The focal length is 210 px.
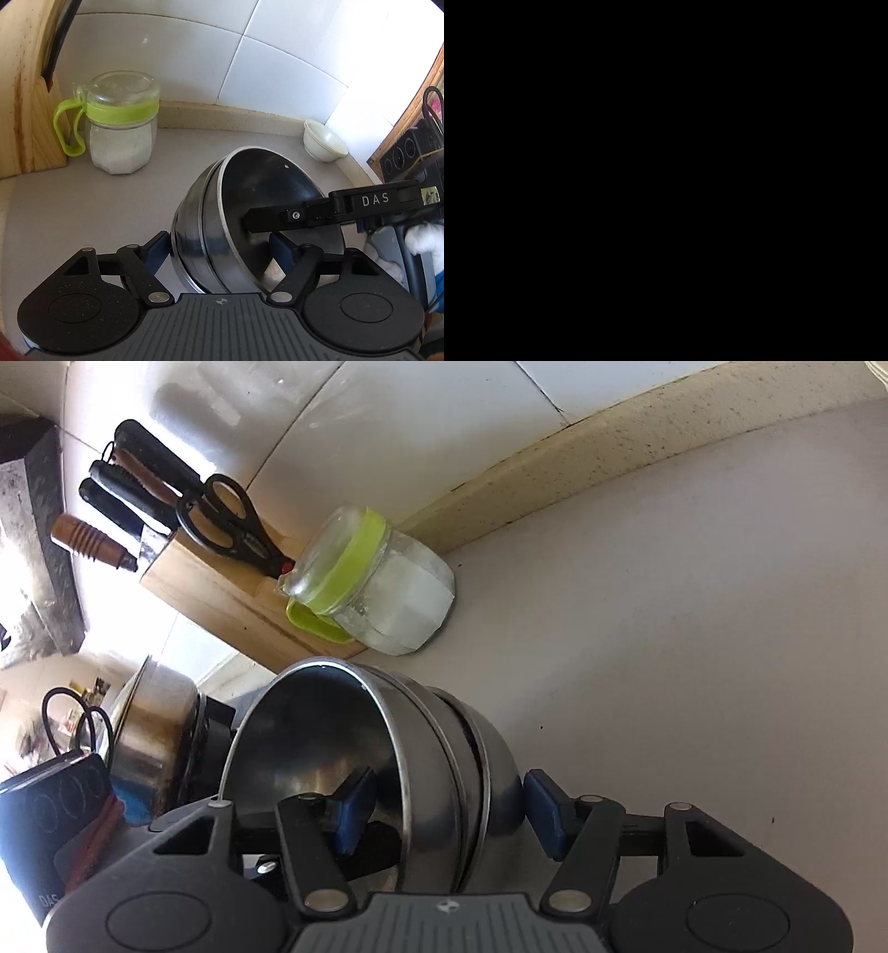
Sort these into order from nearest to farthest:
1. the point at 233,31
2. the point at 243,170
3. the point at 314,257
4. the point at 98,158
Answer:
the point at 314,257
the point at 243,170
the point at 98,158
the point at 233,31

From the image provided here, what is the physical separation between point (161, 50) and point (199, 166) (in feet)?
0.547

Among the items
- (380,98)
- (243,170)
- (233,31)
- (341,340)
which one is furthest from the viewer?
(380,98)

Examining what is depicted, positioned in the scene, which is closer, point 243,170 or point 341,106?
point 243,170

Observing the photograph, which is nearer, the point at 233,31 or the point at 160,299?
the point at 160,299

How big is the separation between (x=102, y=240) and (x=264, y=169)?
15.4 cm

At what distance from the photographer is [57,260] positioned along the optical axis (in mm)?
132

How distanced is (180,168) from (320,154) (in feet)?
0.954

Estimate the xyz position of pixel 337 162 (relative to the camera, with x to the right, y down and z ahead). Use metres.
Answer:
(0.278, -0.063, 0.441)

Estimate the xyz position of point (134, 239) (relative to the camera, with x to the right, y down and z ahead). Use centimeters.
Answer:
(-8.1, 4.7, 17.6)

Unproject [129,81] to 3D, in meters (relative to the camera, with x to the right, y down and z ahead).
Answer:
(-0.092, -0.108, 0.173)

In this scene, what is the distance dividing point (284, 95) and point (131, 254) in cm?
37.9

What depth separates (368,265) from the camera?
2.80 inches

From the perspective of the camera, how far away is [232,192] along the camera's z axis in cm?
14.5

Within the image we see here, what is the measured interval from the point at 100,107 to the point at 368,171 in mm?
498

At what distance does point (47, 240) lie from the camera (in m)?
0.138

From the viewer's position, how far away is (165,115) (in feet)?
0.949

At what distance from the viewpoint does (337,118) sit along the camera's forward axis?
441 mm

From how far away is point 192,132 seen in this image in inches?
12.52

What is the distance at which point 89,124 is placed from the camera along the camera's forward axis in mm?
164

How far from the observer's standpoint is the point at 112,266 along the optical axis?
0.082 meters
